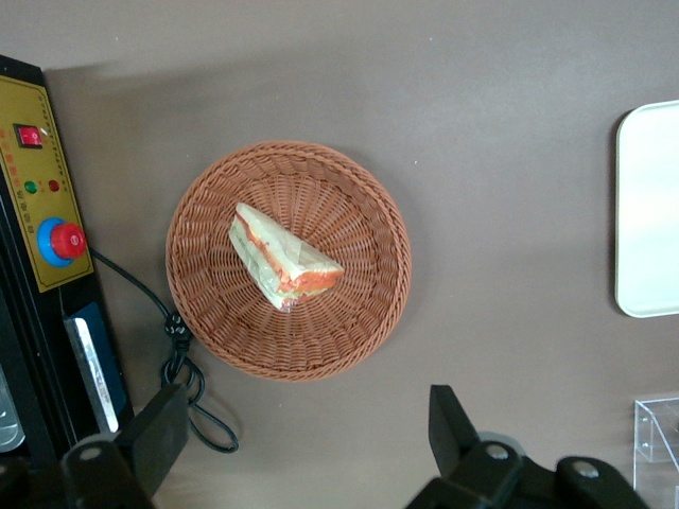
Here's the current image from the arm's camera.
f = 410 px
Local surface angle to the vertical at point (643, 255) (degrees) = 90
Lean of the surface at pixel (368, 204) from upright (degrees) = 29
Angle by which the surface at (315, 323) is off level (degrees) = 3
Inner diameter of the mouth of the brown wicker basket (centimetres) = 27
